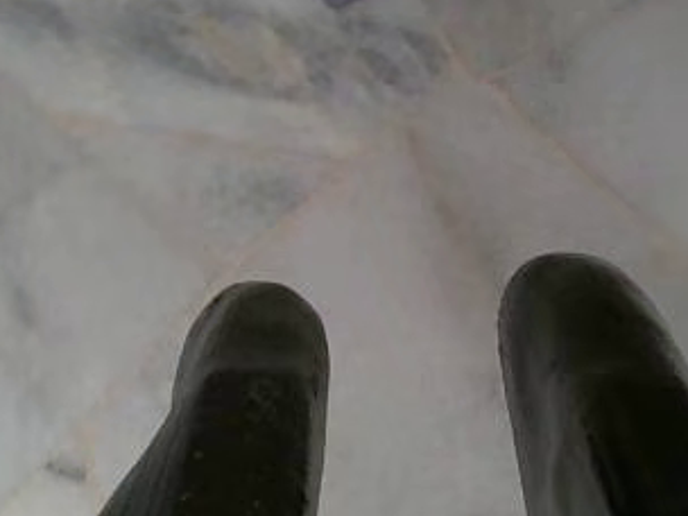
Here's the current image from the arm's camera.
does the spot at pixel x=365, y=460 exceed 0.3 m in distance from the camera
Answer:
yes
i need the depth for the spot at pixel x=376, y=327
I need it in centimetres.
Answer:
66.7 cm
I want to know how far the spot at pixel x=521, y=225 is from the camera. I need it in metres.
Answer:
0.676 m
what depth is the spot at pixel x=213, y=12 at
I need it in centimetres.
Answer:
73.2 cm
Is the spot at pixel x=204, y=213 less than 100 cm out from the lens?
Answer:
yes
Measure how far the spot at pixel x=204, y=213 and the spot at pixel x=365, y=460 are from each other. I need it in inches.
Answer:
8.6 in
